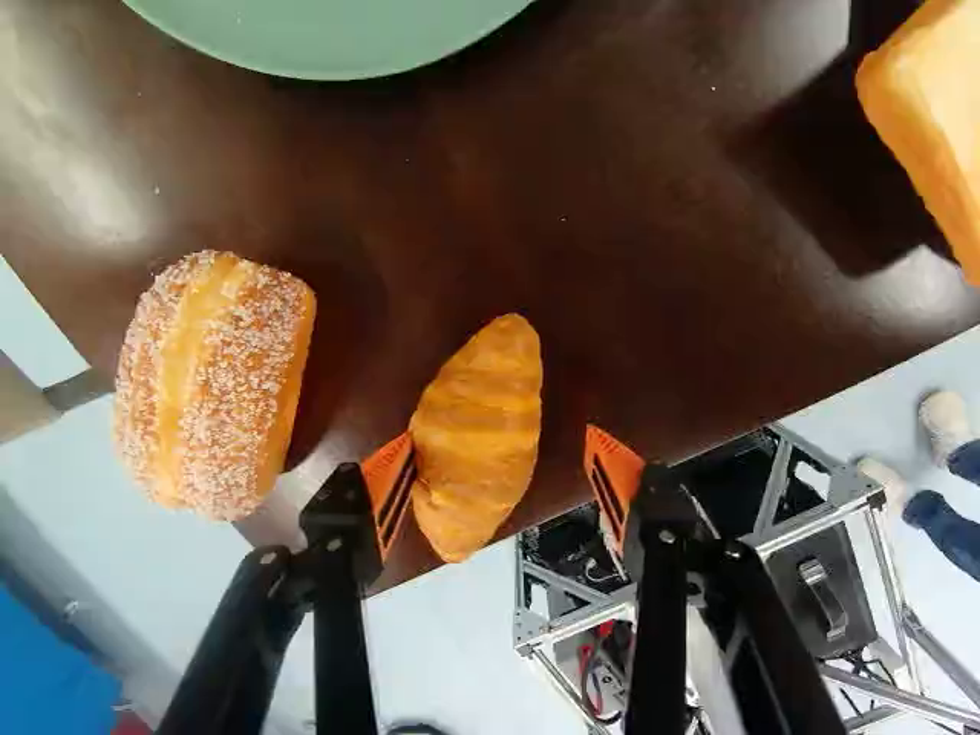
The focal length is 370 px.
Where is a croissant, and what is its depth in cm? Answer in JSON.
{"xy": [475, 427], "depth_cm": 16.1}
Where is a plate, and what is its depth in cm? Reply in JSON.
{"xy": [303, 39], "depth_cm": 13.8}
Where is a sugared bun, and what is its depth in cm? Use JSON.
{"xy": [212, 359], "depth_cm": 14.0}
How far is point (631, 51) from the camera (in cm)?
14.8
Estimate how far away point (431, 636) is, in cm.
129.8
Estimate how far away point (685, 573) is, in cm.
10.9
